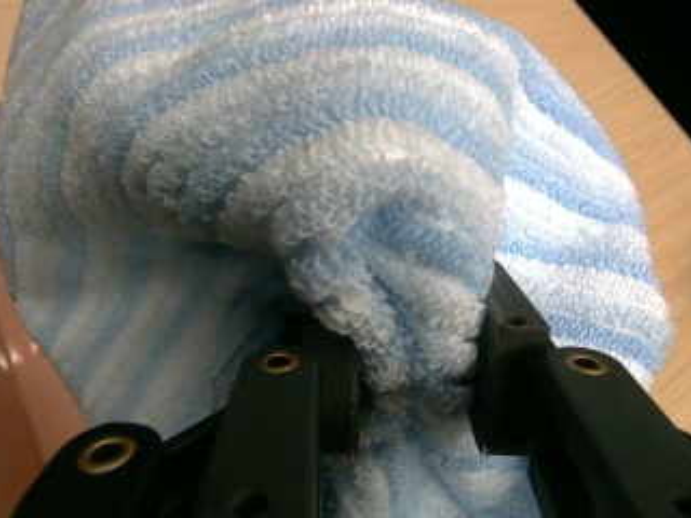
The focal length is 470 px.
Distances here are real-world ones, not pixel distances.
How long would a straight line from the spot at pixel x=363, y=214 to the spot at pixel x=370, y=458 be? Tell me briefly. I'd say 1.8 inches.
How long would a straight line from the spot at pixel x=344, y=367 to the spot at pixel x=48, y=292 be? Tell me briefly. I'd say 3.2 inches.
How long would a straight line from the spot at pixel x=366, y=126 to the spot at pixel x=314, y=57 be? Tell me briefly. I'd say 0.6 inches.
Out of the spot at pixel x=48, y=292 and the spot at pixel x=370, y=458, which is closer in? Tell me briefly. Closer: the spot at pixel x=370, y=458
